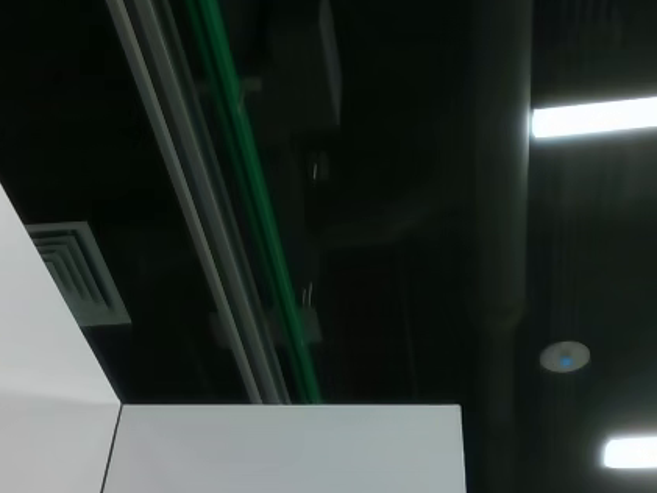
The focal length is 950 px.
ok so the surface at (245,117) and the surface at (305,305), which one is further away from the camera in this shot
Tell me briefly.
I'd go with the surface at (305,305).
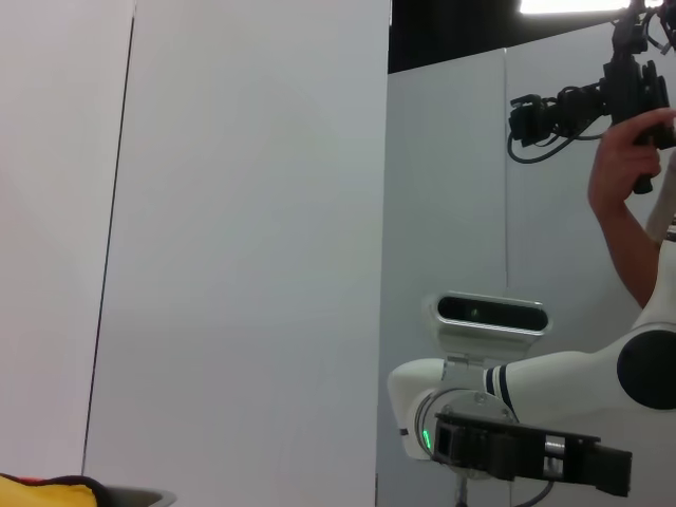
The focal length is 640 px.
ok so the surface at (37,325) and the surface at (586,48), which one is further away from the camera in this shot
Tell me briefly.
I'd go with the surface at (586,48).
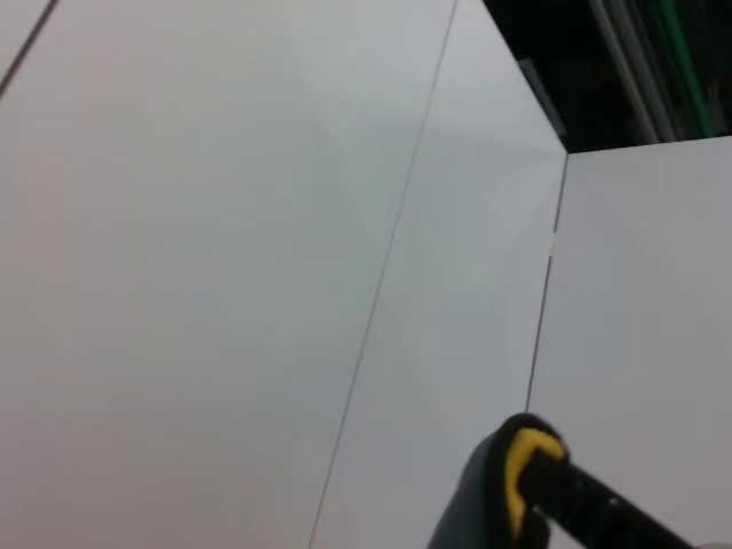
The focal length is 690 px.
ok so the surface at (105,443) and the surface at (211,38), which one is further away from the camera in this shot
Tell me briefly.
I'd go with the surface at (211,38).
